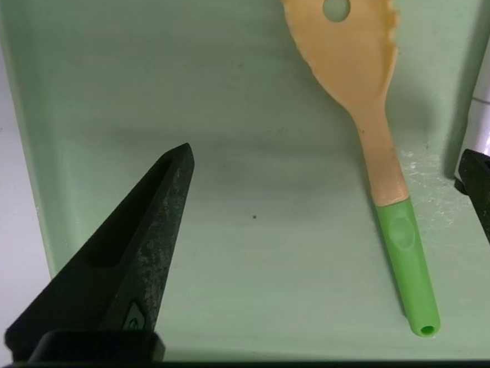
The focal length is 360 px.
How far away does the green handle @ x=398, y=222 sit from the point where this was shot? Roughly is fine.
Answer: 6 inches.
